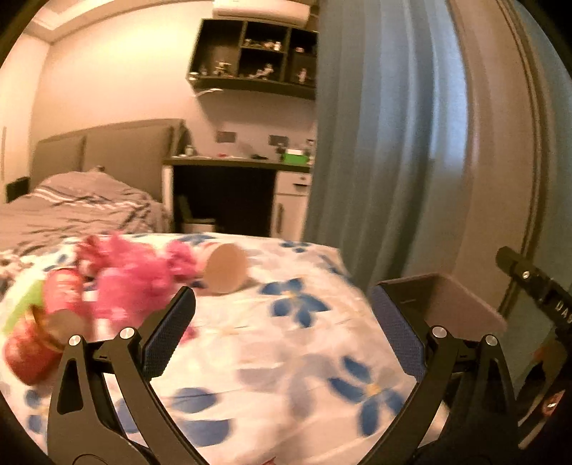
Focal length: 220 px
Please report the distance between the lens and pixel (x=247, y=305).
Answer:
264 mm
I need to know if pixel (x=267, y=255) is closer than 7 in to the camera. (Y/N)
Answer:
N
